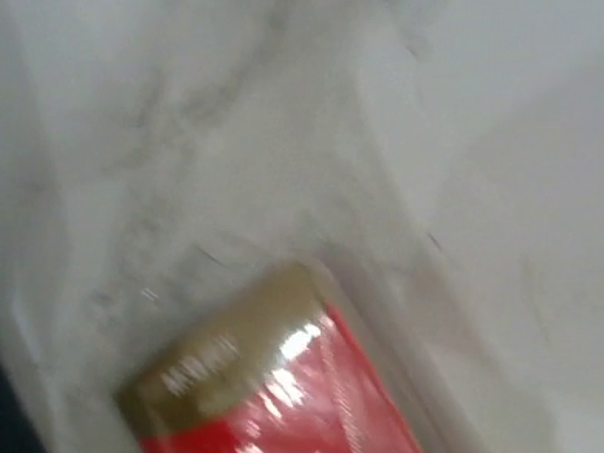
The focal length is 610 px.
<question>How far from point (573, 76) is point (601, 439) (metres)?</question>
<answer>Close to 0.064 m.</answer>
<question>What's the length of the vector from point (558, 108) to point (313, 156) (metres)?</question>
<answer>Looks like 0.048 m.</answer>
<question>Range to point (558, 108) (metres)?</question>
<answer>The depth is 0.099 m.</answer>
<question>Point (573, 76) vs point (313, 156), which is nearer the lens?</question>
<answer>point (573, 76)</answer>
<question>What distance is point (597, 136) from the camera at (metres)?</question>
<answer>Roughly 0.096 m from the viewpoint.</answer>
